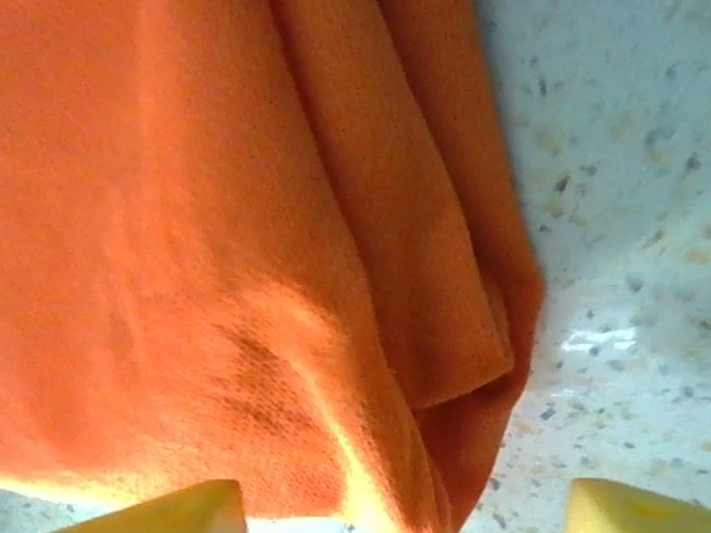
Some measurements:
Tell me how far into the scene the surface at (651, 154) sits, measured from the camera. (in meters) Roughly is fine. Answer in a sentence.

From the lens, the surface at (651, 154) is about 0.10 m away.

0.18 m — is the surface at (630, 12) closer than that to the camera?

Yes.

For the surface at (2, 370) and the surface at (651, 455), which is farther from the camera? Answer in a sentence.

Comparing the surface at (651, 455) and the surface at (2, 370), the more distant object is the surface at (2, 370).

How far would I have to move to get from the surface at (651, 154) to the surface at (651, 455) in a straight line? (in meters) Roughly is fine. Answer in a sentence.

The 3D distance between the surface at (651, 154) and the surface at (651, 455) comes to 0.06 m.

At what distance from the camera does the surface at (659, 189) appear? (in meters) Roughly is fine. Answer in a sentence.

The surface at (659, 189) lies at roughly 0.10 m from the camera.

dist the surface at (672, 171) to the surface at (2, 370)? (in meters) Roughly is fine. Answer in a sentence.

The direct distance between the surface at (672, 171) and the surface at (2, 370) works out to 0.13 m.

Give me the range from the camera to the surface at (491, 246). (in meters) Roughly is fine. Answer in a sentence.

In camera coordinates, the surface at (491, 246) has a depth of 0.11 m.

